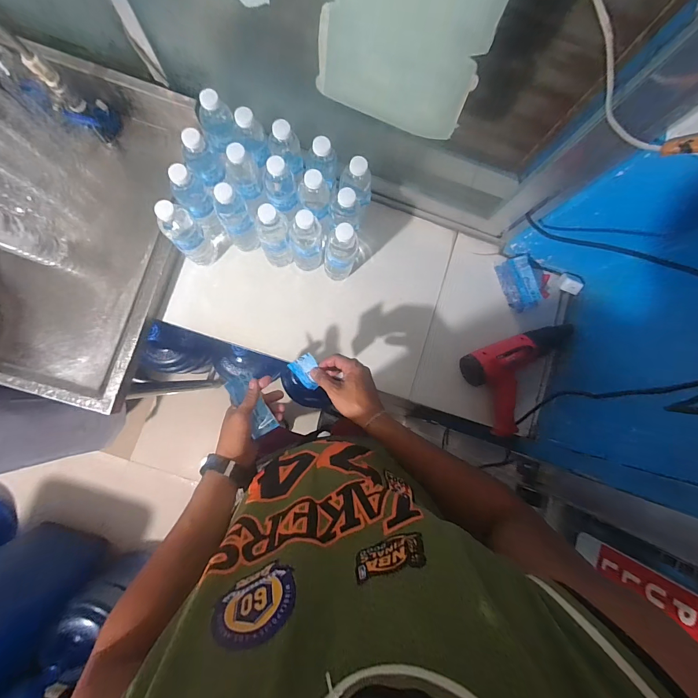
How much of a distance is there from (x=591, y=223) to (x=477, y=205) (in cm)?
26.7

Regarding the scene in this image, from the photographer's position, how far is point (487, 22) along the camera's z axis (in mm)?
407

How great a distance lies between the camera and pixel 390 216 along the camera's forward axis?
84.0 centimetres

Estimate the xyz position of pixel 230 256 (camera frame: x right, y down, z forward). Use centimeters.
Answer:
(-27.1, -21.1, 78.9)

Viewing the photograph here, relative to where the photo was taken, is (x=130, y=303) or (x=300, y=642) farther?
(x=130, y=303)

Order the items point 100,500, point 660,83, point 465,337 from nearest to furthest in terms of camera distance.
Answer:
point 660,83, point 465,337, point 100,500

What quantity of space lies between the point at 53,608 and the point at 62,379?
4.204 feet

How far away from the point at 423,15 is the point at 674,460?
31.13 inches

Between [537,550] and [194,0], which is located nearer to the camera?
[537,550]

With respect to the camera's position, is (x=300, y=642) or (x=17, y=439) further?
(x=17, y=439)

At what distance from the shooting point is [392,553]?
0.294 m

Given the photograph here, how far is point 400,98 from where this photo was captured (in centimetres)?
54.0

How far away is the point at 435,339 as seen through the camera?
2.690 feet

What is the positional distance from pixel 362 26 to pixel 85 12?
58.0 centimetres

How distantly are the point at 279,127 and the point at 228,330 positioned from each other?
1.385 ft

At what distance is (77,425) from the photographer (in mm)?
1071

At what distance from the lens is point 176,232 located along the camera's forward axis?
629 millimetres

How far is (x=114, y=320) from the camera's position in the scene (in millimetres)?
724

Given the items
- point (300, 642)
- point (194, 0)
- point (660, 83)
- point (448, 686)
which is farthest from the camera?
point (194, 0)

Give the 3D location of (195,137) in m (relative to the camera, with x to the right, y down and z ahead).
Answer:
(-0.264, -0.365, 0.597)

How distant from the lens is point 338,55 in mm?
501

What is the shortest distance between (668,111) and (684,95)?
0.96 inches

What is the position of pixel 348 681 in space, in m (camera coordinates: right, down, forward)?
(-0.001, 0.206, 0.214)
